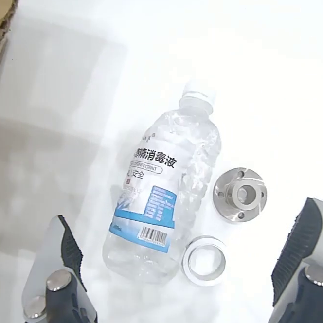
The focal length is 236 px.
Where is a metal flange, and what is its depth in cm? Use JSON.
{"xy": [240, 195], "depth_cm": 24.8}
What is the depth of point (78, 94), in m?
0.23
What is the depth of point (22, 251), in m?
0.23
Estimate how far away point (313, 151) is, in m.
0.26
